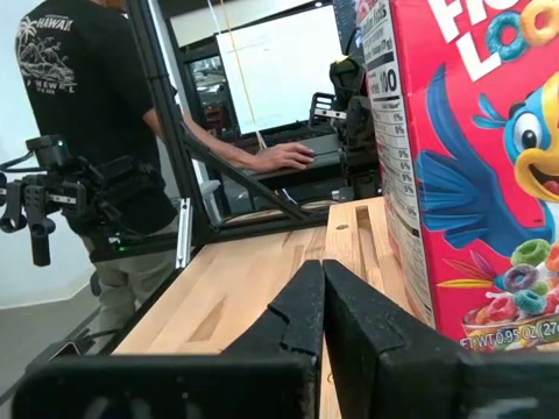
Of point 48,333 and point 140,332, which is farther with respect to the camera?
point 48,333

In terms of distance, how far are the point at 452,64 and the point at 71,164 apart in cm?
82.4

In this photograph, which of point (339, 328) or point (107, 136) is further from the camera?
point (107, 136)

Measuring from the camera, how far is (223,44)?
3.451 meters

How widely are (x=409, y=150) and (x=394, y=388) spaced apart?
0.066 m

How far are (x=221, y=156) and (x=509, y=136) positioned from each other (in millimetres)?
781

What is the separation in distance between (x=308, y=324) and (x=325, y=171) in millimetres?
1091

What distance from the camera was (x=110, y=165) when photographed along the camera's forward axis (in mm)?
873

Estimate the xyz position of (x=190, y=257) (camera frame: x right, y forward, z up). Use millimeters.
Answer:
(-184, 787, -100)

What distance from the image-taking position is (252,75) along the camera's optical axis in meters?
3.422

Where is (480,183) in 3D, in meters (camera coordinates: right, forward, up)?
(0.054, 0.101, 0.007)

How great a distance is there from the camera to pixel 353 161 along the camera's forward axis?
2.308ft

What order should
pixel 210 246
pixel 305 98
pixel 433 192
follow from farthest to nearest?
1. pixel 305 98
2. pixel 210 246
3. pixel 433 192

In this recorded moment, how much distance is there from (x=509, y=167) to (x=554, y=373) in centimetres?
7.9

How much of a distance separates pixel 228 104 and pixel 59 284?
210.6 cm

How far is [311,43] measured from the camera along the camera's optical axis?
3.252 meters

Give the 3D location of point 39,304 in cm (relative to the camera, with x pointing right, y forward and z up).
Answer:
(-196.5, 311.5, -77.6)

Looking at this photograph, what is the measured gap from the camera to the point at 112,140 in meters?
0.869

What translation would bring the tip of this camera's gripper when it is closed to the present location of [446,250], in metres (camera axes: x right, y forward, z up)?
(0.035, -0.002, 0.007)

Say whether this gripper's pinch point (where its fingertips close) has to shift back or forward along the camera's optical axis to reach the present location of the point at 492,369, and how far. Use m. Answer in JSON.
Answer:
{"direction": "back", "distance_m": 0.075}

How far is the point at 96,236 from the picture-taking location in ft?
2.910

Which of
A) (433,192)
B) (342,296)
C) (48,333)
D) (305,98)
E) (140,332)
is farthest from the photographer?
(305,98)

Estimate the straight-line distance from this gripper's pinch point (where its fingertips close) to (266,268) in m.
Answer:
0.534

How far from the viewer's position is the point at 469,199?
0.102m

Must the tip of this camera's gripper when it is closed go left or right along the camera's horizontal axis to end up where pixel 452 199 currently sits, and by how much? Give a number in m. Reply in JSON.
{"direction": "right", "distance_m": 0.034}

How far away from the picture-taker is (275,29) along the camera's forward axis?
331.5 cm
